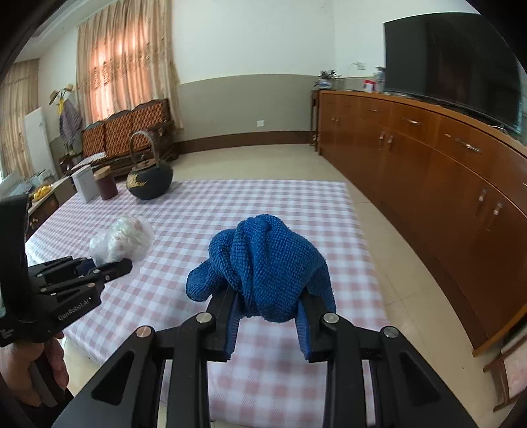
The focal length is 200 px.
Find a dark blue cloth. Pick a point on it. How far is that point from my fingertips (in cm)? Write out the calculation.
Where the fingertips would meet: pixel (267, 282), depth ≈ 12.9 cm
Dark blue cloth: pixel (262, 259), depth ≈ 9.6 cm
Ahead = object depth - fingertip depth = 9.6 - 12.9 = -3.3 cm
Right of the fingertips ≈ -0.3 cm
Down from the fingertips ≈ -2.1 cm
Total distance = √(ahead² + right² + down²) = √((-3.3)² + (-0.3)² + (-2.1)²) = 3.9 cm
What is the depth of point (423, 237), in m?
0.814
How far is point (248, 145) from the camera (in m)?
2.559
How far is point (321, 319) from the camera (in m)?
0.074
